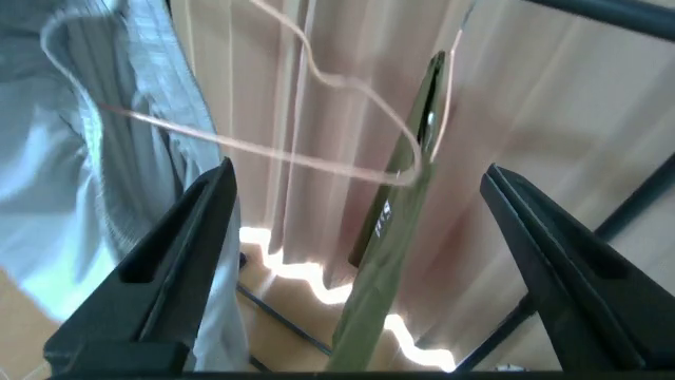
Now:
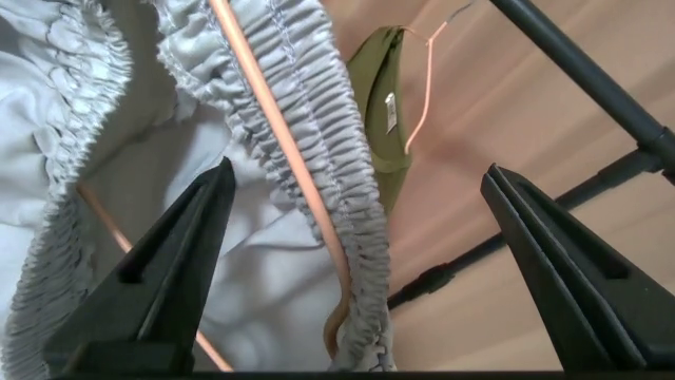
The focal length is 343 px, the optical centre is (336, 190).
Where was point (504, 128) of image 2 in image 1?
[578, 100]
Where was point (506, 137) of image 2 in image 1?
[584, 108]
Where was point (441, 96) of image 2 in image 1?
[494, 94]
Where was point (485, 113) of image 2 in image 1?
[549, 93]
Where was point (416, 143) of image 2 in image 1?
[485, 147]
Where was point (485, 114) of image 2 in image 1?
[550, 94]
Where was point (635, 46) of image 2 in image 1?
out of view
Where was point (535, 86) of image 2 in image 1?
[595, 45]
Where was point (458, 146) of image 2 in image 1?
[532, 135]
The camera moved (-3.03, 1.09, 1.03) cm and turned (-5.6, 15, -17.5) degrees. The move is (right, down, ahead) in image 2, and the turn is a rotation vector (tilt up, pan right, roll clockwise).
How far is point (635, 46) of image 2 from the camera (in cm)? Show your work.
Match in image 1: out of view, so can't triangulate
Depth ≈ 48.9 cm
